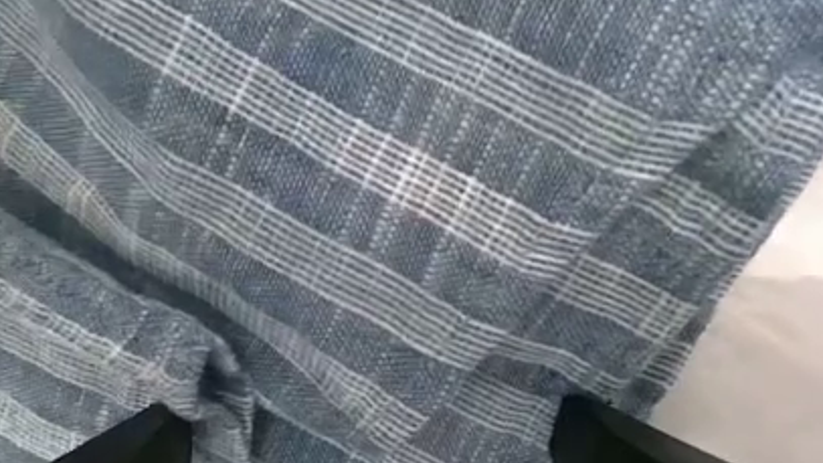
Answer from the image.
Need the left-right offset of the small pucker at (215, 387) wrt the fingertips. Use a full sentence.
Taken left-right from the claw, the small pucker at (215, 387) is located 0.027 m left.
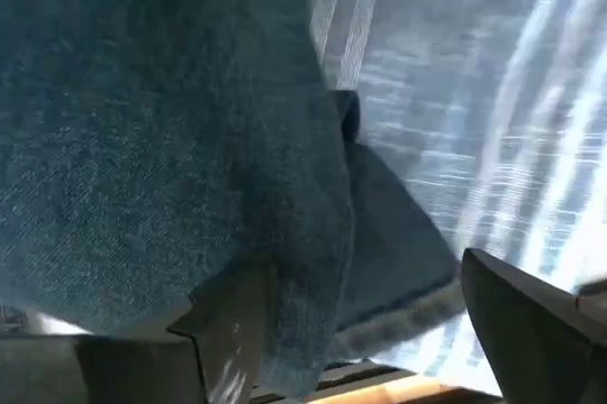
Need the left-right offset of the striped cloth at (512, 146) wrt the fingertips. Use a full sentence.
Taken left-right from the claw, the striped cloth at (512, 146) is located 0.070 m right.
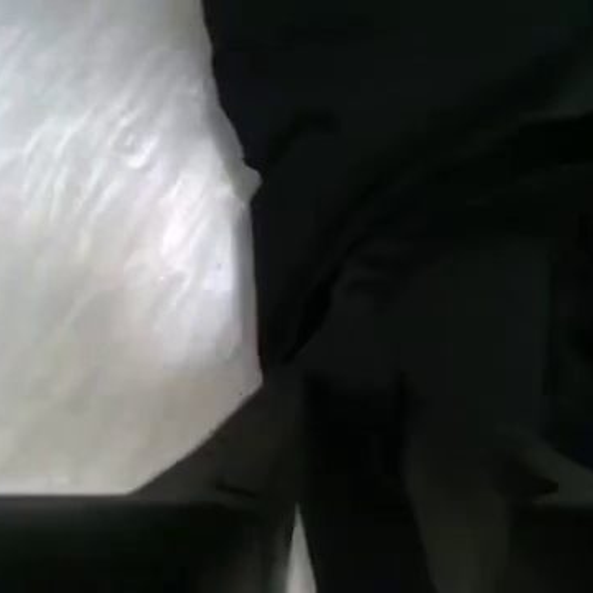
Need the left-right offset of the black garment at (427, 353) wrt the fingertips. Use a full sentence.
Taken left-right from the claw, the black garment at (427, 353) is located 0.023 m right.
